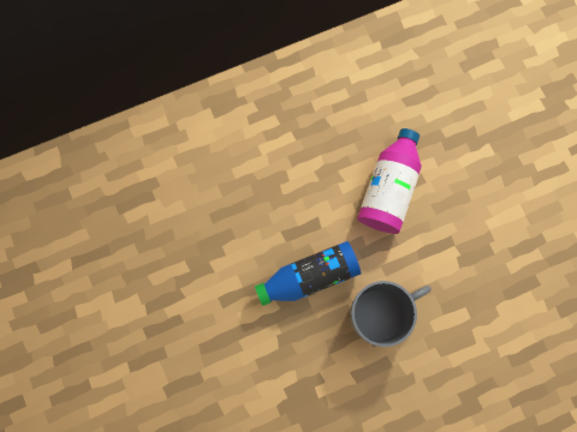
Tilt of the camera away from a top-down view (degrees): 12
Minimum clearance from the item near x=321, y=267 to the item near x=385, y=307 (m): 0.020
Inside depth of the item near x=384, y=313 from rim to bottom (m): 0.073
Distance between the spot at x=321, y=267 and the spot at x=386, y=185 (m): 0.143
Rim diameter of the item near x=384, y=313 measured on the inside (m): 0.077
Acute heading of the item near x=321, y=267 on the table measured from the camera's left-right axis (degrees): 22
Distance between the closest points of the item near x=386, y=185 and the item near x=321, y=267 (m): 0.035
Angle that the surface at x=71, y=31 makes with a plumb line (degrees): 0
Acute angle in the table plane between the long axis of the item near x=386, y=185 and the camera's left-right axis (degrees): 70
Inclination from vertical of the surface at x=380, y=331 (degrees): 90
